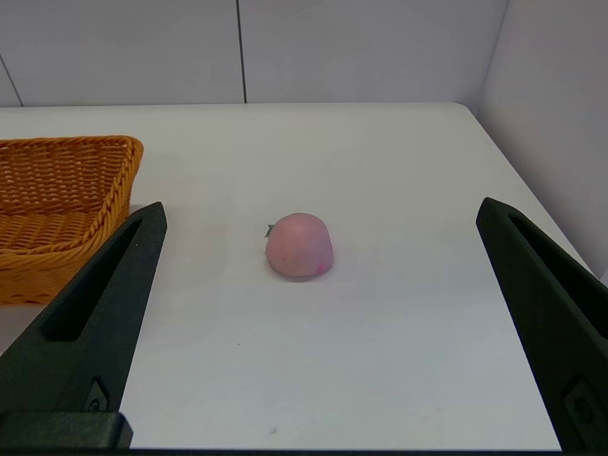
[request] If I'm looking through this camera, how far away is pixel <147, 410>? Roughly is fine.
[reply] About 27 cm.
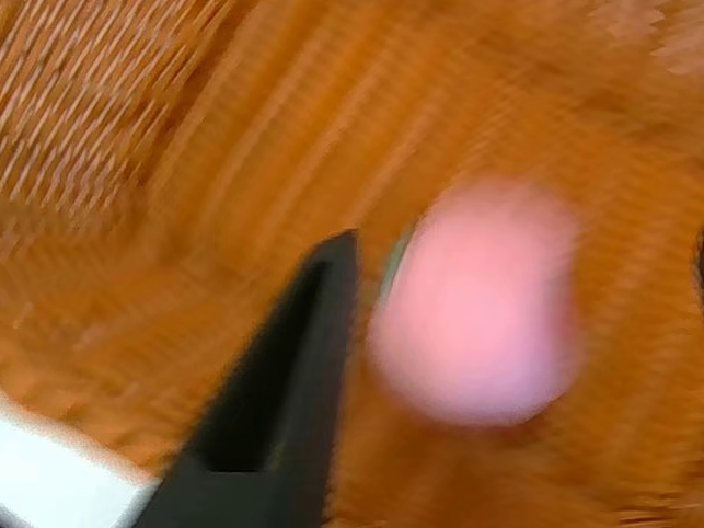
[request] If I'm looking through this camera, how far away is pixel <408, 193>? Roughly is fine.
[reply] About 27 cm.
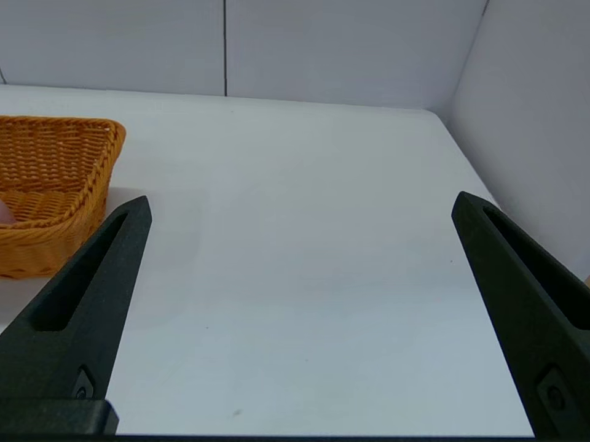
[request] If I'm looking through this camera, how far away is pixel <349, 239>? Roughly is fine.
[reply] About 41 cm.
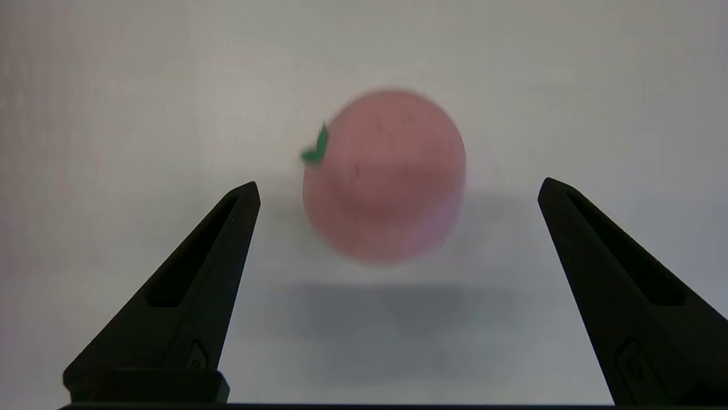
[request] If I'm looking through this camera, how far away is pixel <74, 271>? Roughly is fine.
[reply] About 16 cm.
